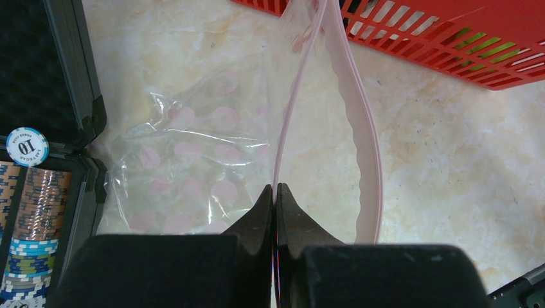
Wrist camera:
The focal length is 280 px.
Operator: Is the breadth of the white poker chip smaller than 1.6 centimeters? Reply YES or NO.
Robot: NO
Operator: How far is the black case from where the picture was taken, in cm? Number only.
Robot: 23.2
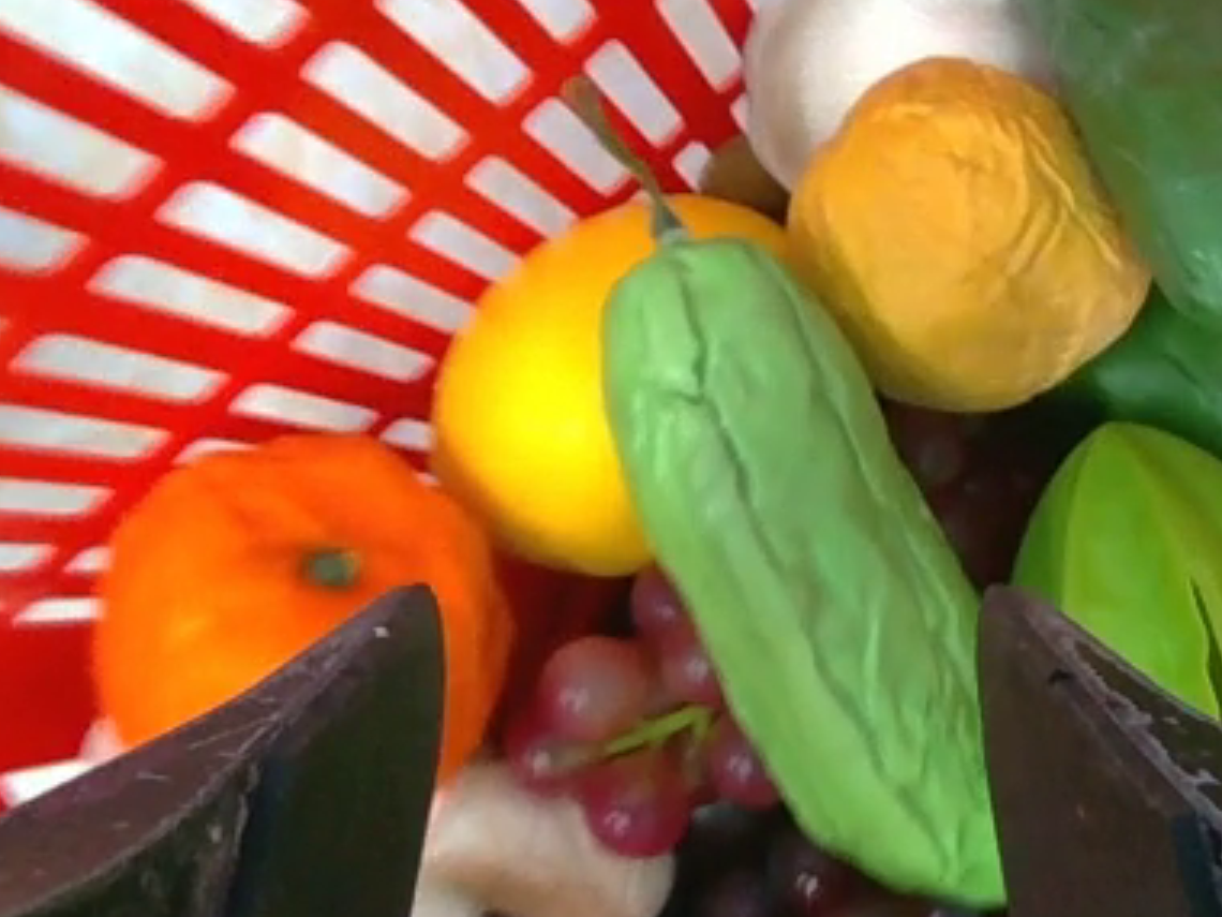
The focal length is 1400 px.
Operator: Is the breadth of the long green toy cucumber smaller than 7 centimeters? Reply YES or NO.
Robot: YES
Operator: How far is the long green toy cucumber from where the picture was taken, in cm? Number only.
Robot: 20.9
